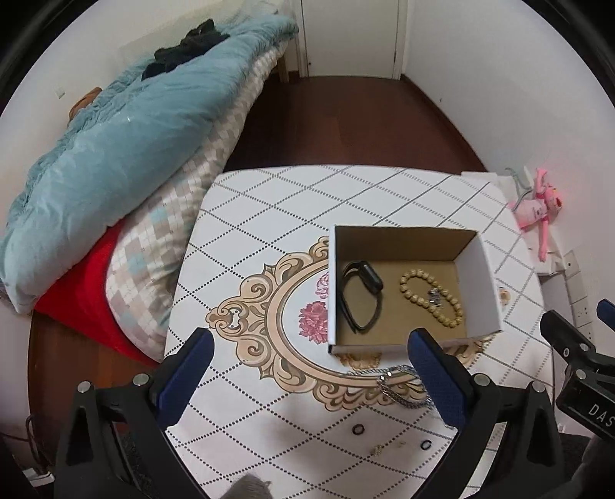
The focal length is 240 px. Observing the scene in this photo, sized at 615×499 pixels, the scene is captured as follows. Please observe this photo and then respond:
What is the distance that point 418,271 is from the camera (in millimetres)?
269

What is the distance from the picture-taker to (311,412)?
21.2 cm

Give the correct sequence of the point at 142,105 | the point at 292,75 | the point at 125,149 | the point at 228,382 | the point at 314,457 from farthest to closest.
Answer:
the point at 292,75 > the point at 142,105 > the point at 125,149 > the point at 228,382 > the point at 314,457

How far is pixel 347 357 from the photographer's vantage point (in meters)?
0.237

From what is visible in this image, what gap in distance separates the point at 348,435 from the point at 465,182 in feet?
1.443

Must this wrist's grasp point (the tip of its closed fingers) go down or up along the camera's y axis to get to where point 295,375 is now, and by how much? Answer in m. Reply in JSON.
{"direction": "down", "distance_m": 0.088}

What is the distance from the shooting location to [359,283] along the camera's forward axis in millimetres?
274

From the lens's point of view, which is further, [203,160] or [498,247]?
[203,160]

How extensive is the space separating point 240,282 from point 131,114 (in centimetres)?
37.9

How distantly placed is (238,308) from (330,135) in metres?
1.141

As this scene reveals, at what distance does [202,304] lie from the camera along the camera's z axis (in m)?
0.275

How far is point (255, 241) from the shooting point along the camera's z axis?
31.4cm

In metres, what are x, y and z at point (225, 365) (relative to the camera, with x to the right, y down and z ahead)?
(-0.095, 0.119, 0.239)

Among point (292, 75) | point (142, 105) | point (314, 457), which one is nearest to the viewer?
point (314, 457)

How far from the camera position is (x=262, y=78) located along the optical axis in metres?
0.768

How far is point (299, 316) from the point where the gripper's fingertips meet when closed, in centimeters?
13.6

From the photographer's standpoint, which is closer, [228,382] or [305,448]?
[305,448]

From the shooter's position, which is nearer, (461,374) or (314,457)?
(461,374)

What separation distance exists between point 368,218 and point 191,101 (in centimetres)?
40.2

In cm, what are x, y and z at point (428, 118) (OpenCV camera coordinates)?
(80.8, -96.5, 123.0)

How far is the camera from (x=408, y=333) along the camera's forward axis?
243 millimetres

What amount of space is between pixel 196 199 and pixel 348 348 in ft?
1.184

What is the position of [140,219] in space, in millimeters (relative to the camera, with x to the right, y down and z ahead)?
(-276, -68, 311)

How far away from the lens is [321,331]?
9.98 inches

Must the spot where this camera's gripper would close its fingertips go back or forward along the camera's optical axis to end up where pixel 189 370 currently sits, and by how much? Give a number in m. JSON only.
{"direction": "back", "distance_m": 0.051}

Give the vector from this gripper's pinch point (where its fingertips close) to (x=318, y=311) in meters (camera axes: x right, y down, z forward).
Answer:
(0.012, 0.023, 0.134)
